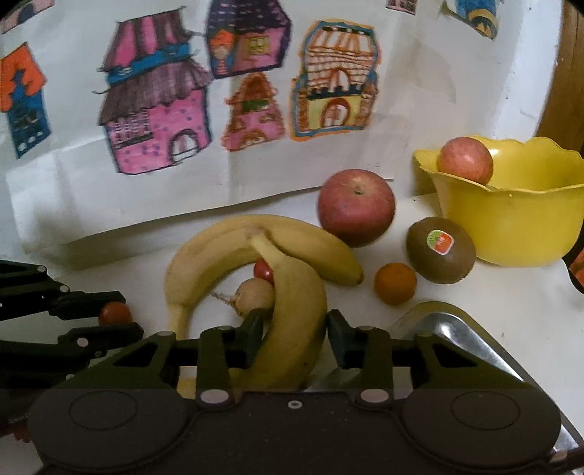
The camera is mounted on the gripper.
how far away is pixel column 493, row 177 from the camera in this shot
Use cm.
27.5 centimetres
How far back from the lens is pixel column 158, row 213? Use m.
0.190 metres
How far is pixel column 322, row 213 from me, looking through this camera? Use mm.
226 millimetres
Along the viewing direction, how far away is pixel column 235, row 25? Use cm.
12.6 centimetres
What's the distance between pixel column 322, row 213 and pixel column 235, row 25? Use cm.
16.3 centimetres
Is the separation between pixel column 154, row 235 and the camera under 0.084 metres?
no
